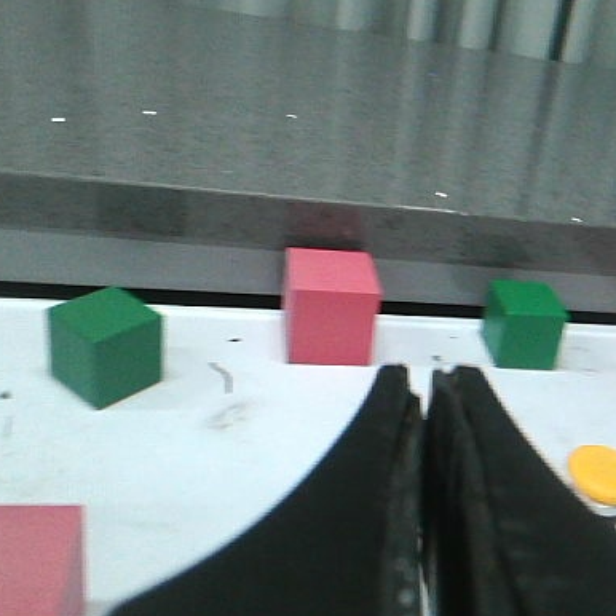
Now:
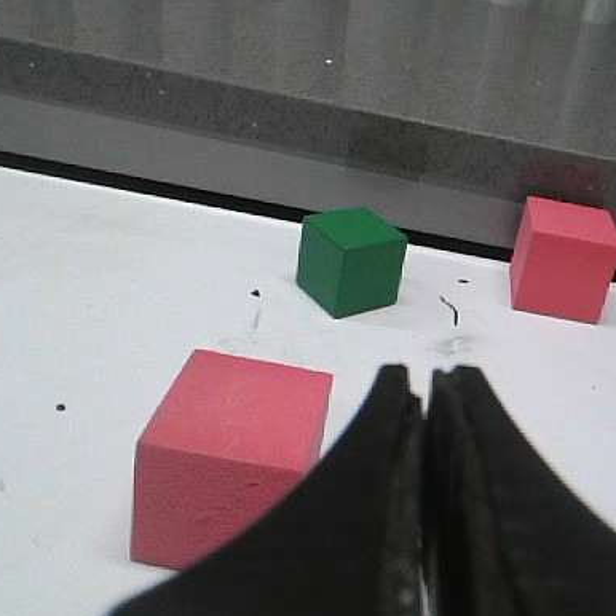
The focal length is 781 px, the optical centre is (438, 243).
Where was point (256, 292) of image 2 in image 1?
[4, 394]
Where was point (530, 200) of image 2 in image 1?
[291, 252]
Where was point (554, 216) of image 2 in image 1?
[315, 269]
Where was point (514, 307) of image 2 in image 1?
[288, 361]
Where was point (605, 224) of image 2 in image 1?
[364, 269]
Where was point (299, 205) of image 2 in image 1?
[46, 280]
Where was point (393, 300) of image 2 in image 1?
[159, 378]
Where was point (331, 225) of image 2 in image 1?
[78, 317]
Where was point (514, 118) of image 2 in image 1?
[268, 166]
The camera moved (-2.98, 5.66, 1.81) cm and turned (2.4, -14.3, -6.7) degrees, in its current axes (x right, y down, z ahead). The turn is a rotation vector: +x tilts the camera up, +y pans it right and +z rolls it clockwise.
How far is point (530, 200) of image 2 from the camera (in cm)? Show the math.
Same point in image 1: (291, 252)
Lens distortion: small
With the camera's turn undone = (291, 252) rotated by (-2.4, 14.3, 6.7) degrees = (485, 279)
Disparity in y = 279 - 200 = 79 px
Pixels from centre = 279 - 243 = 36 px
Depth = (focal length · move down - pixels from centre · move ahead) / disparity = (781 · 5.66 - 36 · 1.81) / 79 = (4420.46 - 65.16) / 79 = 4355.3 / 79 = 55.1 cm
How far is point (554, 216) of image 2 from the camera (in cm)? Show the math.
Same point in image 1: (315, 269)
Lens distortion: small
With the camera's turn undone = (315, 269) rotated by (-2.4, 14.3, 6.7) degrees = (507, 298)
Disparity in y = 298 - 216 = 82 px
Pixels from centre = 298 - 243 = 55 px
Depth = (focal length · move down - pixels from centre · move ahead) / disparity = (781 · 5.66 - 55 · 1.81) / 82 = (4420.46 - 99.55) / 82 = 4320.91 / 82 = 52.7 cm
